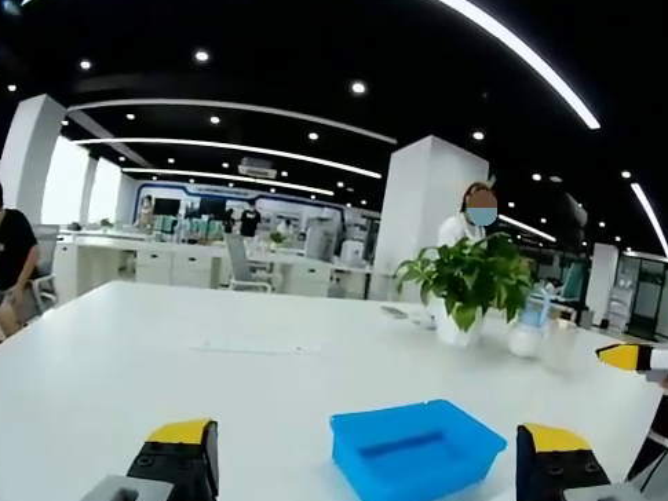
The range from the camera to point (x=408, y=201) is 10.9 feet.
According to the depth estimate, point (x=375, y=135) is 12.2 feet from the camera.
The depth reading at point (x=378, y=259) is 12.3 feet.
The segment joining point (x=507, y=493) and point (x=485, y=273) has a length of 1.8 feet.
